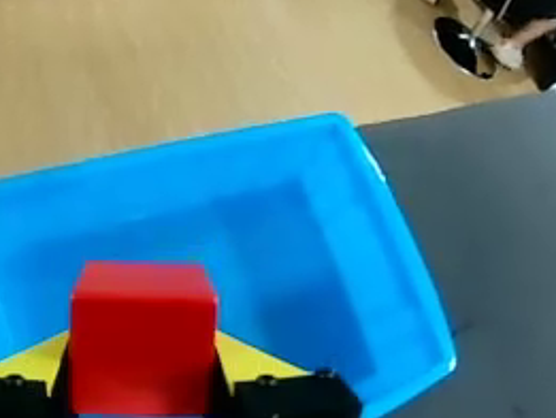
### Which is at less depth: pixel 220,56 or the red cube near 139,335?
The red cube near 139,335.

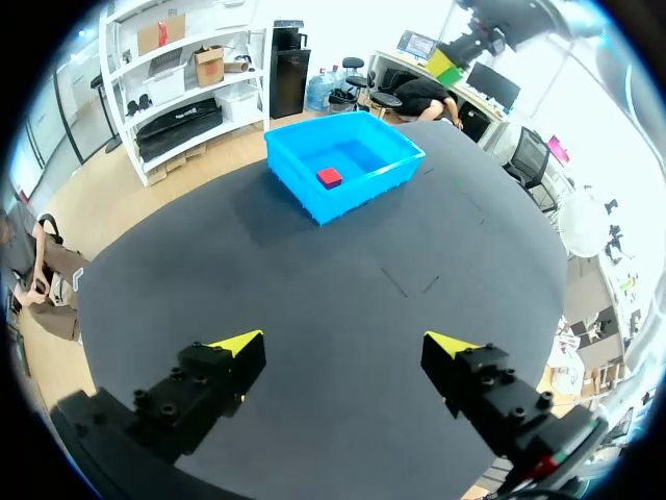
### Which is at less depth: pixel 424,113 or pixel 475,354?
Pixel 475,354.

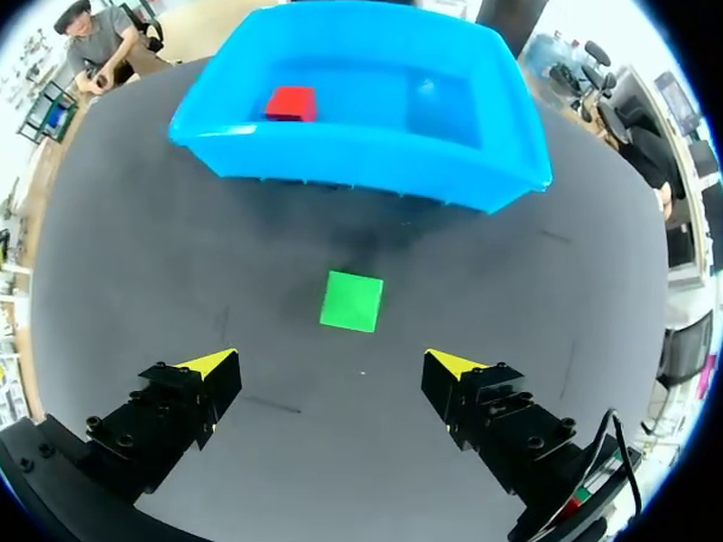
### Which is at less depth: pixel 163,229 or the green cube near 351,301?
The green cube near 351,301.

